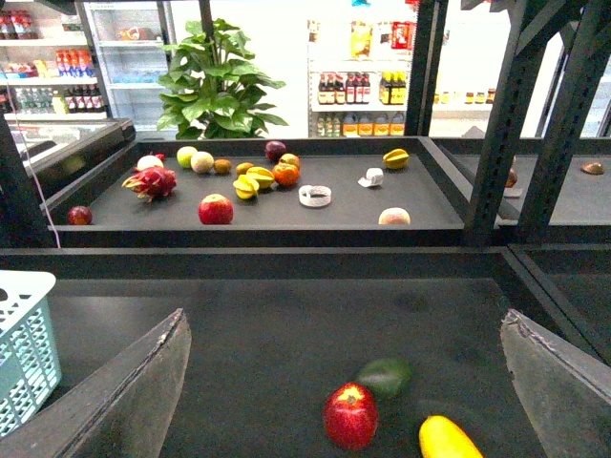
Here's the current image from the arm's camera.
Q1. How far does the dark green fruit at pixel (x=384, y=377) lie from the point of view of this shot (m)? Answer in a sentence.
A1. Seen from the camera, the dark green fruit at pixel (x=384, y=377) lies at a depth of 0.574 metres.

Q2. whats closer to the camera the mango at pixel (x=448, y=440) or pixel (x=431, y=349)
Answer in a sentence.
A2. Between the mango at pixel (x=448, y=440) and pixel (x=431, y=349), the one that comes first in depth is the mango at pixel (x=448, y=440).

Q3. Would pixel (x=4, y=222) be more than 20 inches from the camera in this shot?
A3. Yes

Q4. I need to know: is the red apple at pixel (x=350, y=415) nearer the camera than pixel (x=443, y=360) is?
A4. Yes

